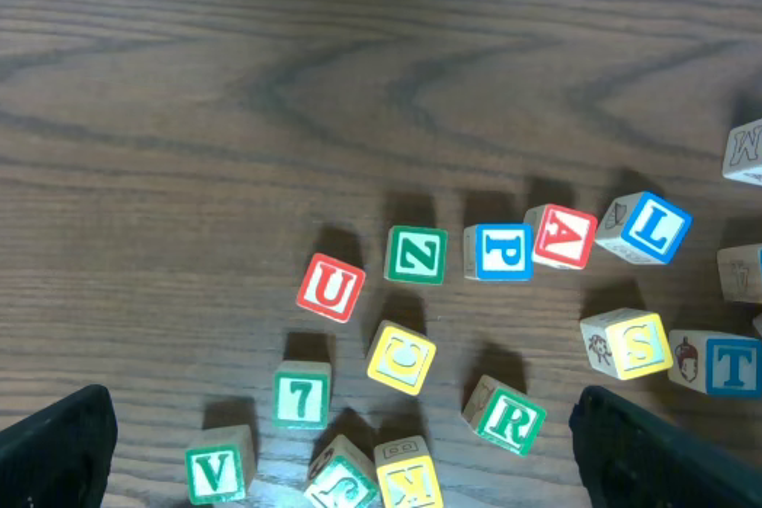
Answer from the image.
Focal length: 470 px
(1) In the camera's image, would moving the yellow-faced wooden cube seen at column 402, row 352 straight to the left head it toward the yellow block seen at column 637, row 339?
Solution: no
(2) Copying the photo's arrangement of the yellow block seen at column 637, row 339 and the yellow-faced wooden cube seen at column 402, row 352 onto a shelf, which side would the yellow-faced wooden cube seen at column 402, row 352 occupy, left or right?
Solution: left
